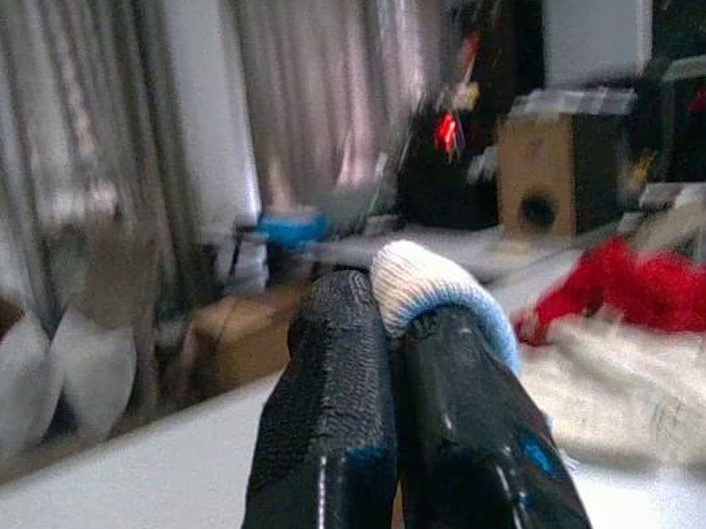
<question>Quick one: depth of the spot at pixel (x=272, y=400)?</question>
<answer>2.8 inches.</answer>
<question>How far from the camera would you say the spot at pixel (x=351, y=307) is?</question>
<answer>3.2 inches.</answer>
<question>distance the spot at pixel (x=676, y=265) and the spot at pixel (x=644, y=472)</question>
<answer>11.3 inches.</answer>
